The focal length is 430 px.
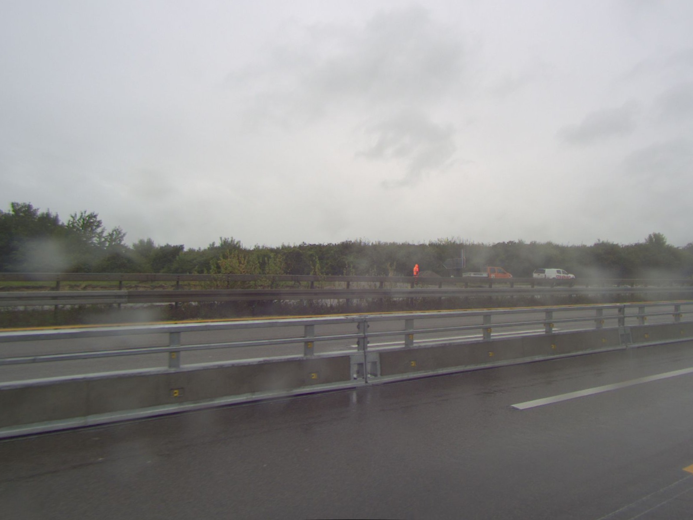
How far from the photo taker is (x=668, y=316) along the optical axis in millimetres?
8986

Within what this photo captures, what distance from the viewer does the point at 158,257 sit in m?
71.2

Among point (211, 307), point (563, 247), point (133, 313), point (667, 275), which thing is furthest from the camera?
point (563, 247)

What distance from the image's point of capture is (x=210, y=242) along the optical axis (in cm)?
6958

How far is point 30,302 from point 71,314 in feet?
3.83

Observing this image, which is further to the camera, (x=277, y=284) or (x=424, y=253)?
(x=424, y=253)

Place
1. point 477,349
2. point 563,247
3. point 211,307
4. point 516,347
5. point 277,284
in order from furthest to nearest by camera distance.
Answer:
point 563,247
point 277,284
point 211,307
point 516,347
point 477,349

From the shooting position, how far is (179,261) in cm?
6737

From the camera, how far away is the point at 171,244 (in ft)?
236

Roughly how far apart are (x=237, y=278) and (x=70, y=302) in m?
4.17

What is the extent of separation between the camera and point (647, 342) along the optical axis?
8.47 m

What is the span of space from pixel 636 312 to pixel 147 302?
12.1m

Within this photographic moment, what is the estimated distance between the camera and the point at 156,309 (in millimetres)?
11637

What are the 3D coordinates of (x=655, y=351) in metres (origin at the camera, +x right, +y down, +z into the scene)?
(6.21, 1.76, 8.40)

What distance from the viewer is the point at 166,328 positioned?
9046 millimetres

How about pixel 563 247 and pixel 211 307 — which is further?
pixel 563 247

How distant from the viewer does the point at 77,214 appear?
48.2m

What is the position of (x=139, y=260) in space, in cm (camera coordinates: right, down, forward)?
(-2402, 10, 5004)

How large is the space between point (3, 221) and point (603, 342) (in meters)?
56.7

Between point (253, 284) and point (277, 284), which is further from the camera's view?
point (277, 284)

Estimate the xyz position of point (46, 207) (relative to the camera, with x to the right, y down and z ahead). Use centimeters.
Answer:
(-3381, -566, 4905)

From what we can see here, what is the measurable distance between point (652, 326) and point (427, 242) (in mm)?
53793

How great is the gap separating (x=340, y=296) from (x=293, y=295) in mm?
2266
